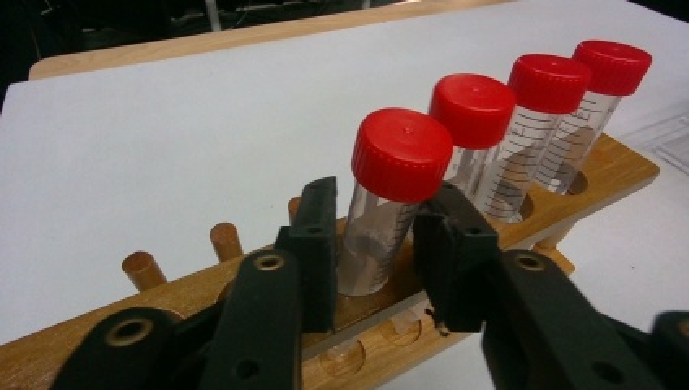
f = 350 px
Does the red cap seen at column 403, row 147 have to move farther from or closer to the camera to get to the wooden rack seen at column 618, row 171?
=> farther
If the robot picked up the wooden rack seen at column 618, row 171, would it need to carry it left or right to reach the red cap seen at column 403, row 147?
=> left
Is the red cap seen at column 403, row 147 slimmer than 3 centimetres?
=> Yes
